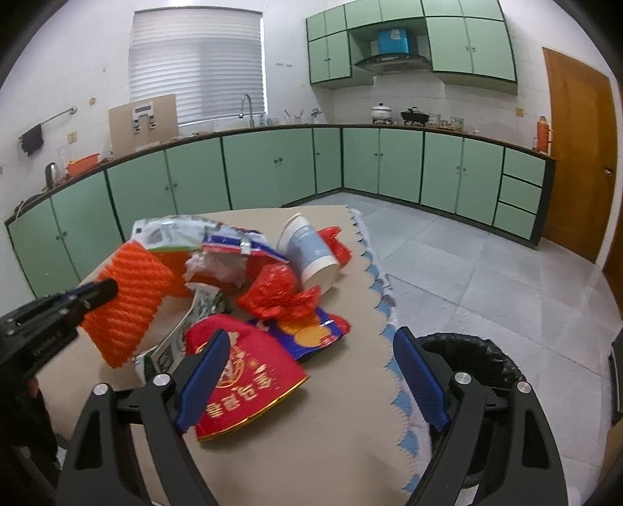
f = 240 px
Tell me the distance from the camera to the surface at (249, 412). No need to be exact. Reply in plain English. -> That's 139 mm.
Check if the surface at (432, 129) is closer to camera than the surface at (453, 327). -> no
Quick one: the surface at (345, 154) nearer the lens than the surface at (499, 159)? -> no
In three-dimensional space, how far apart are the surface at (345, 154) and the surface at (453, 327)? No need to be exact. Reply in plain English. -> Looks like 2156 mm.
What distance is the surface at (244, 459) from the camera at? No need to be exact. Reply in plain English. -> Its depth is about 123 mm.
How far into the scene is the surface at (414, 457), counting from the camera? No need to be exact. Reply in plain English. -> The surface at (414, 457) sits about 113 mm away.
